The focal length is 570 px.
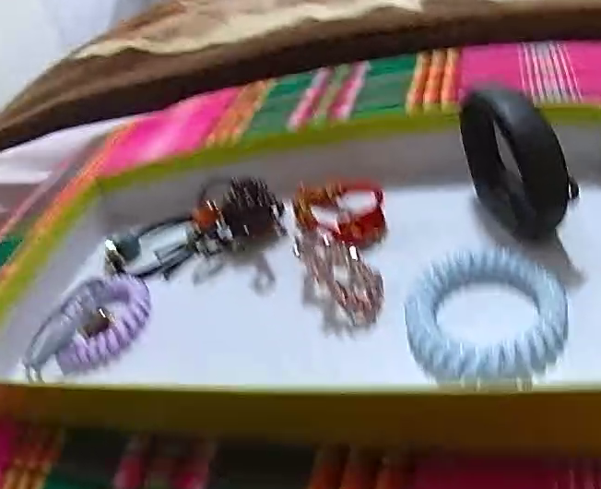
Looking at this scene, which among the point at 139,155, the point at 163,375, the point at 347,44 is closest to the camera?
the point at 163,375

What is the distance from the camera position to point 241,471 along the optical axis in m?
0.167

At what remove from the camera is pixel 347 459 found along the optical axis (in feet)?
0.512

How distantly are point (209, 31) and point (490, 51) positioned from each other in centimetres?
61.7

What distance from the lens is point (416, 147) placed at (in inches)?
9.94

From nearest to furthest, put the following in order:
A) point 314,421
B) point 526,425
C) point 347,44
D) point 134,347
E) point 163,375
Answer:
point 526,425 → point 314,421 → point 163,375 → point 134,347 → point 347,44

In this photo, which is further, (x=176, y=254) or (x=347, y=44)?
(x=347, y=44)

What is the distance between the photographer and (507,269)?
0.186m

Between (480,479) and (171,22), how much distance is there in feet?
3.248

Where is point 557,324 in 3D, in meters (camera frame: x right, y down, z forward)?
(0.078, 0.022, 0.160)

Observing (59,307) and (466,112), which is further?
(59,307)

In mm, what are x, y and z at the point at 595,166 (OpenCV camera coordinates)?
(123, -39, 220)

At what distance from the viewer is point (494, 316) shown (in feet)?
0.587

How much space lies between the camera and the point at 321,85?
0.401 meters

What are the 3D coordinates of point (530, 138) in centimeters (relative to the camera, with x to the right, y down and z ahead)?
(7.4, -3.8, 17.6)

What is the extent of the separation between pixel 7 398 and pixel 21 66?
1.829m

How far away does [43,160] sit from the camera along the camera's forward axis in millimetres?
664

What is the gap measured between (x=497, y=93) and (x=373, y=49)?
0.357 meters

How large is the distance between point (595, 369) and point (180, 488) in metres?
0.137

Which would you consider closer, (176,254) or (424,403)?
(424,403)

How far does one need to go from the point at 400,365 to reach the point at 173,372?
0.291 feet

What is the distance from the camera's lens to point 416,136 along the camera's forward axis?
25.1 cm

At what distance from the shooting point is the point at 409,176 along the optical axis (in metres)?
0.259
